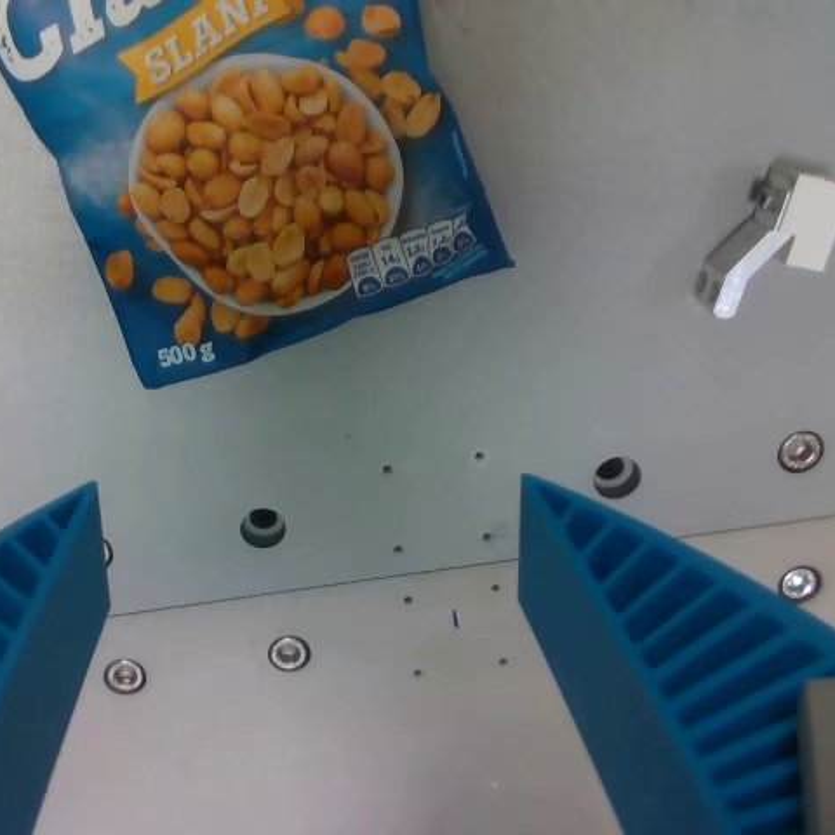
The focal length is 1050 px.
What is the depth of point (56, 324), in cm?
42.3
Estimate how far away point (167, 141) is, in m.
0.35
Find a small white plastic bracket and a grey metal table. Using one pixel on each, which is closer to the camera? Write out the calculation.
Small white plastic bracket: at (769, 235), depth ≈ 39.2 cm
Grey metal table: at (313, 418), depth ≈ 44.4 cm
Depths: 39.2 < 44.4
Answer: small white plastic bracket
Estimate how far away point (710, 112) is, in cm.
39.0
